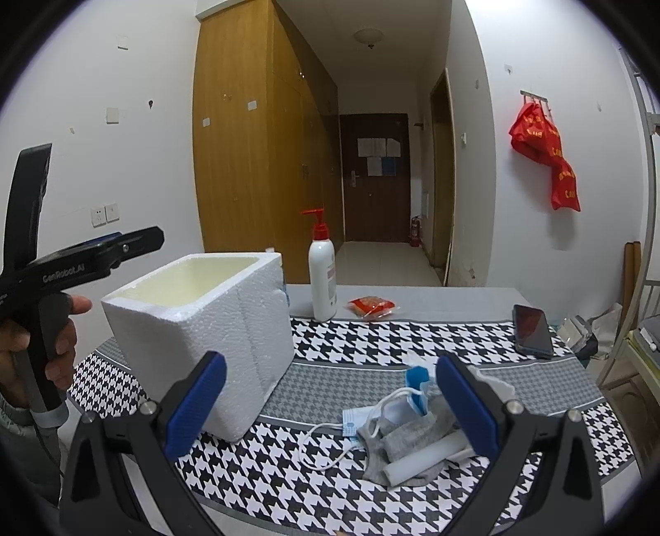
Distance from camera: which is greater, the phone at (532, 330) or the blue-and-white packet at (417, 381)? The phone, I'd say.
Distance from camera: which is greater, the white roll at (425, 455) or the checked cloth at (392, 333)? The checked cloth, I'd say.
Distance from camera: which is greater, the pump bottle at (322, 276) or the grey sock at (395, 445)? The pump bottle, I'd say.
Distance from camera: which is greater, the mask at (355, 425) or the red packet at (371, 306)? The red packet, I'd say.
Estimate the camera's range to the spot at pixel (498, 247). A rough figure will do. Looks like 116 cm.
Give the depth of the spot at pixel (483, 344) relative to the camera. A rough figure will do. 36 cm.
